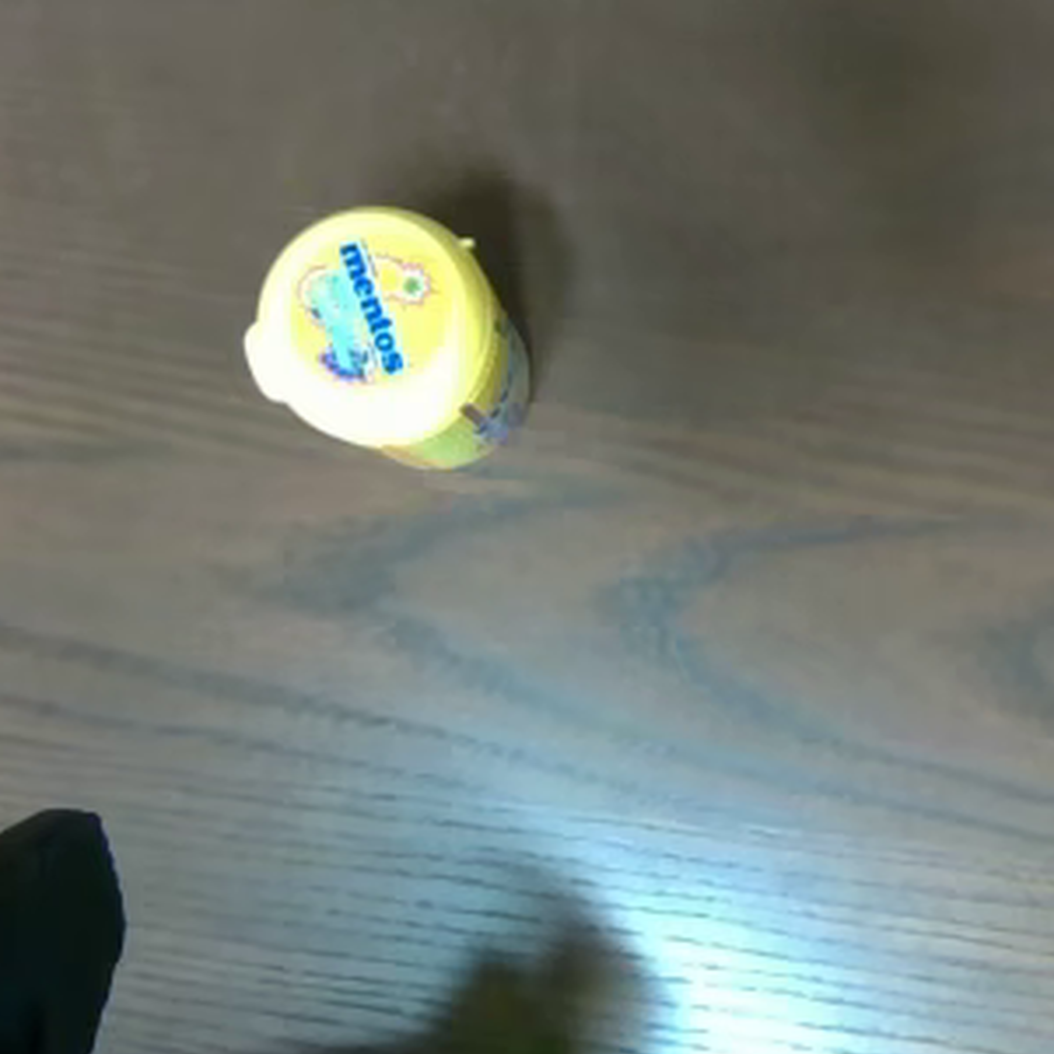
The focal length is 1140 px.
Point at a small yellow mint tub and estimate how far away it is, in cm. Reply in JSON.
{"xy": [383, 337], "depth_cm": 26.2}
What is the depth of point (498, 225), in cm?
36.0
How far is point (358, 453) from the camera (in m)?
0.354
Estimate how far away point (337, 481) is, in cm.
35.4
